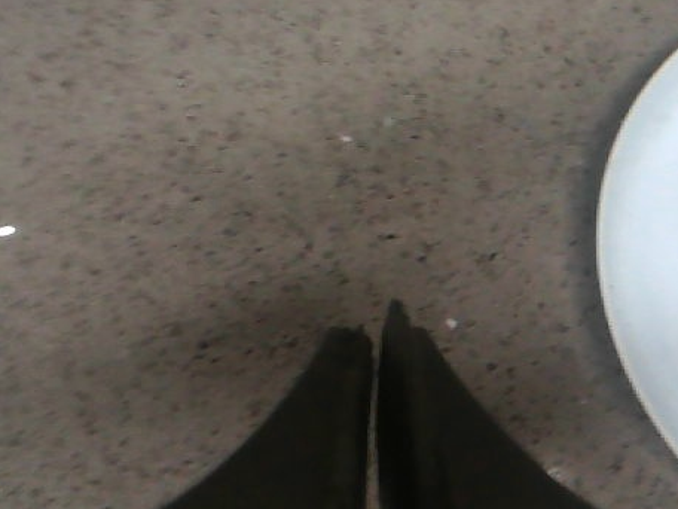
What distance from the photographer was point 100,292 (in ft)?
0.78

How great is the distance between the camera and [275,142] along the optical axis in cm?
24.4

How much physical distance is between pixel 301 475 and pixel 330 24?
202 millimetres

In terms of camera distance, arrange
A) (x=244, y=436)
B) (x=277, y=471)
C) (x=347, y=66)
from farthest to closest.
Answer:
1. (x=347, y=66)
2. (x=244, y=436)
3. (x=277, y=471)

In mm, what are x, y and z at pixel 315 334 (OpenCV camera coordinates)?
(-7, 25, 232)

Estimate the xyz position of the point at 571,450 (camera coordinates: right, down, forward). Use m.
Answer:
(0.071, 0.059, 0.222)

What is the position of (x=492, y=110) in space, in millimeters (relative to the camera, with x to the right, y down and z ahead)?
(52, -48, 242)

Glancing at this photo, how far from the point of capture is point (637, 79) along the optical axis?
24.0cm

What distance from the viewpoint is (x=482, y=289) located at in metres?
0.23

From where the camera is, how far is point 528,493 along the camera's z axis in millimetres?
74

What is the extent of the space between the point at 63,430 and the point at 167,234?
0.07m

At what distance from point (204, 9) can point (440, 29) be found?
0.271ft

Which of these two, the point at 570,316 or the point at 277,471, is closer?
the point at 277,471

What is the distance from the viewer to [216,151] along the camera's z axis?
24.4 centimetres

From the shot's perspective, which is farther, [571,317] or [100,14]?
[100,14]

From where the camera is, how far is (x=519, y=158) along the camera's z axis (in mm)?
238

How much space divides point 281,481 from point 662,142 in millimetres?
195

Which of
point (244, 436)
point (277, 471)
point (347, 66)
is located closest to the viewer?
point (277, 471)

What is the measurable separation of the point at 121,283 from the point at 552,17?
6.69 inches

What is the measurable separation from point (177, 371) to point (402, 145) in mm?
102

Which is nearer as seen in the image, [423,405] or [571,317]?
[423,405]

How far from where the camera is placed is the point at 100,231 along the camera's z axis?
24.1 centimetres

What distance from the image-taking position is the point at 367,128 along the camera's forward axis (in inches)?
9.57
